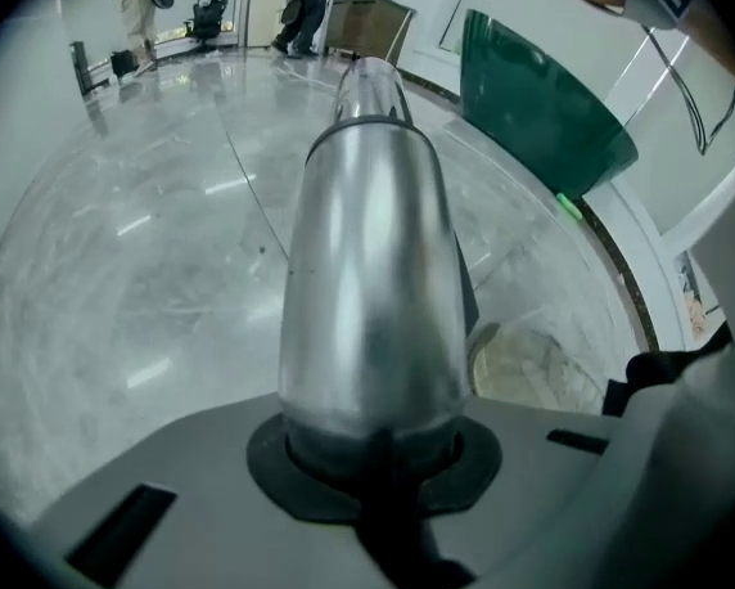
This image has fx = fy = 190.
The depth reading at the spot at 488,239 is 28.3 centimetres.
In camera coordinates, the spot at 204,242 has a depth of 15.7 centimetres.
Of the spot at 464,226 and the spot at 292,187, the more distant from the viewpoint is the spot at 464,226.
